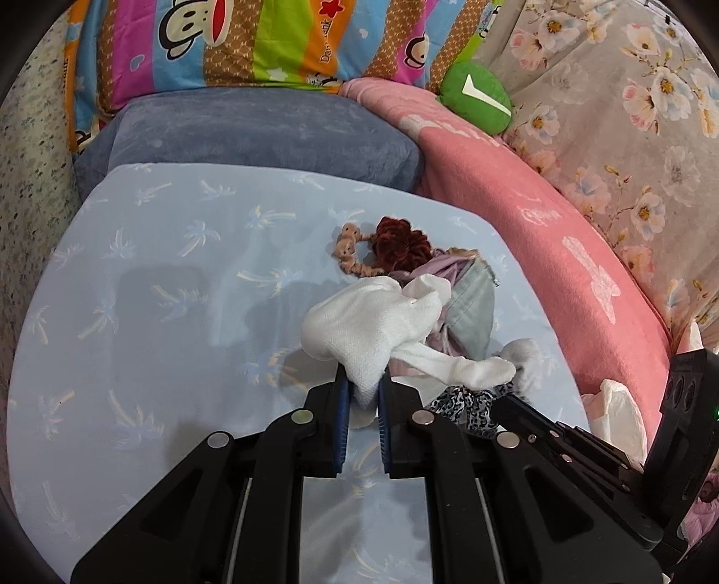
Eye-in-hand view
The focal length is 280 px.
Input: When you look at this photo, can you tell me which of the two, the dark red scrunchie at pixel (400, 243) or the pink blanket at pixel (539, 216), is positioned farther away from the camera that took it? Answer in JSON.
Output: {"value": "pink blanket"}
Input: Who is nearer to the camera, the green plush at pixel (477, 99) or the spot at pixel (548, 447)? Answer in JSON.
Output: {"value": "spot at pixel (548, 447)"}
Input: Depth order question: does the white sock at pixel (373, 328) come after the light blue cushion at pixel (135, 315) going away from the camera? Answer in JSON.
Output: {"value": false}
Input: depth from camera for the grey-blue cushion at pixel (252, 135)
Answer in cm. Answer in JSON.
Output: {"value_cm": 39.5}
